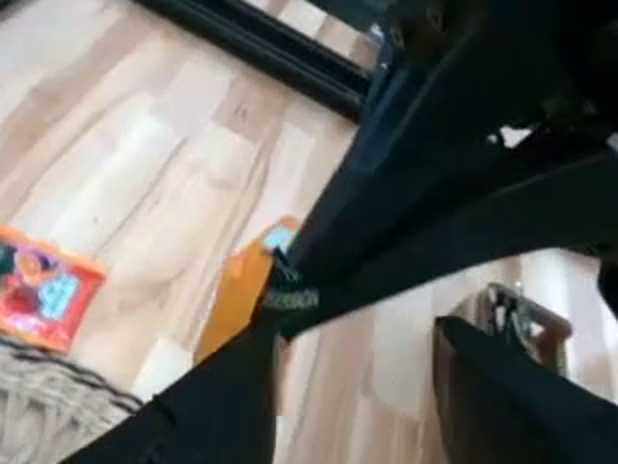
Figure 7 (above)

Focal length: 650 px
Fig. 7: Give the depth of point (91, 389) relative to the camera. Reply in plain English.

Point (91, 389) is at a depth of 33.5 centimeters.

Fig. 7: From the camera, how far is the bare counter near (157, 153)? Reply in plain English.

The scene depth at the bare counter near (157, 153) is 48.4 centimeters.

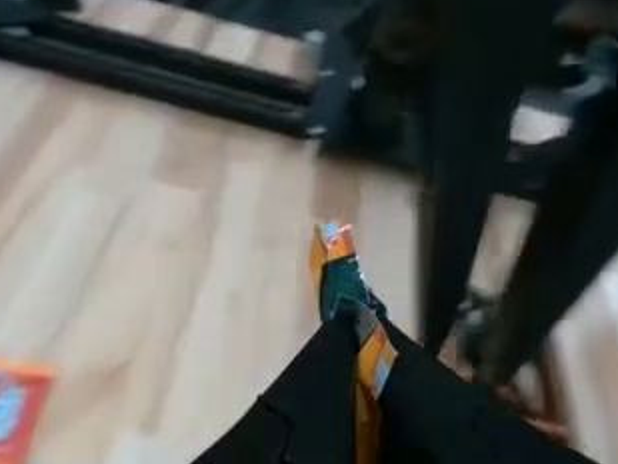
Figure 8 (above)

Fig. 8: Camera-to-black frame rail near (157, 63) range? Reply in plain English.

The black frame rail near (157, 63) has a depth from the camera of 62.6 centimeters.

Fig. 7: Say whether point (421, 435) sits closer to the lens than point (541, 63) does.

No.

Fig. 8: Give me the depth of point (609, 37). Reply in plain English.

The picture puts point (609, 37) at a depth of 13.7 centimeters.

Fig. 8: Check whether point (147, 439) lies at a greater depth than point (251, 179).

No.

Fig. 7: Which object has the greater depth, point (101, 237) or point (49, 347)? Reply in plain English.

Ranking point (101, 237) and point (49, 347) by depth, the farther comes out as point (101, 237).

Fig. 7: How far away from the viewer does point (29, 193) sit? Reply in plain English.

The distance between the lens and point (29, 193) is 40.5 centimeters.

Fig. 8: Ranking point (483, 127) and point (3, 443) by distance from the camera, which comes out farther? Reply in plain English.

Of point (483, 127) and point (3, 443), the one sitting further away is point (3, 443).

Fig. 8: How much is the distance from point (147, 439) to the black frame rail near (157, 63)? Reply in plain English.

The segment joining point (147, 439) and the black frame rail near (157, 63) has a length of 39.0 centimeters.

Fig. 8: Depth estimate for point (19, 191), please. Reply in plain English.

From where the picture was taken, point (19, 191) is about 47.5 centimeters away.

